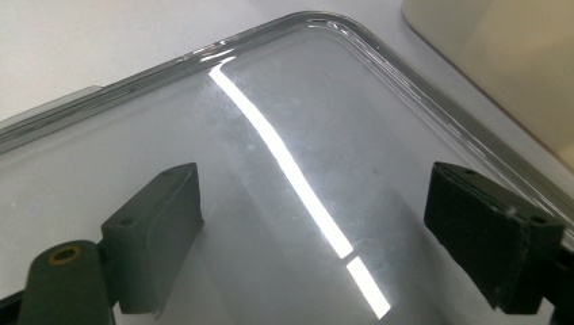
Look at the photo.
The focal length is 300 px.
Q: The point at column 163, row 175 and the point at column 479, row 134: which one is nearer to the camera? Answer in JSON.
A: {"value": "point at column 163, row 175"}
Q: The point at column 153, row 172 and the point at column 534, row 240: which one is nearer to the camera? Answer in JSON.
A: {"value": "point at column 534, row 240"}
Q: The point at column 84, row 142 and the point at column 471, row 305: which one is nearer to the camera? Answer in JSON.
A: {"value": "point at column 471, row 305"}
Q: Would you say the tray at pixel column 271, row 87 lies more than 20 centimetres from where the camera is? Answer in JSON.
A: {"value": false}
Q: What is the distance between the camera and the point at column 130, row 130? (in cm) Answer in JSON.
A: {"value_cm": 12.2}
Q: What is the direct line distance between the point at column 153, row 172 and the tray at pixel column 271, row 87? (in cm) Answer in JSON.
A: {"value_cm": 6.3}
Q: Roughly how far is the point at column 163, row 175 from the point at column 471, row 305 in the actual scene? (in cm) Answer in JSON.
A: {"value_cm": 10.4}
Q: How far is the point at column 534, row 240 from the point at column 84, row 142? (in cm) Answer in JSON.
A: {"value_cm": 14.5}
